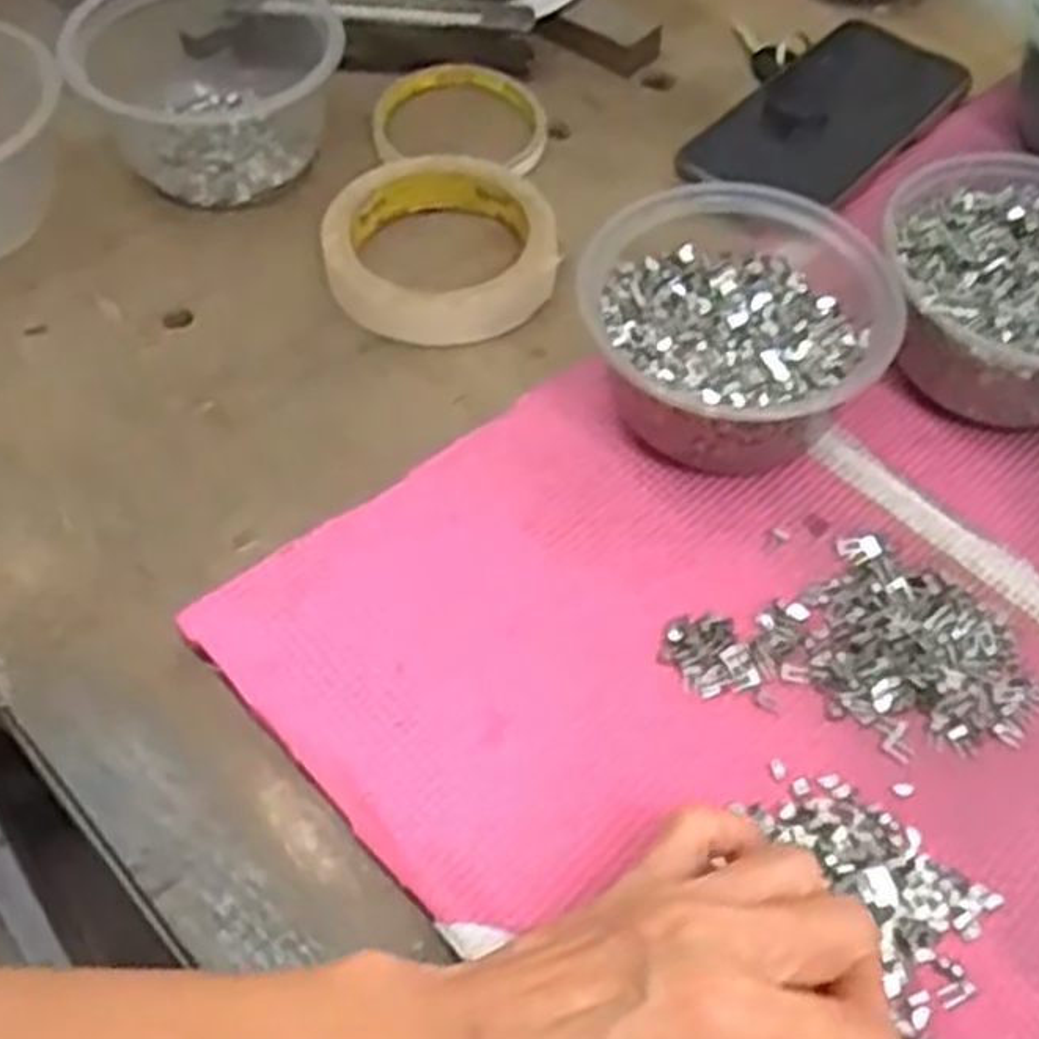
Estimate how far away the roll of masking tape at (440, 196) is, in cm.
53.8
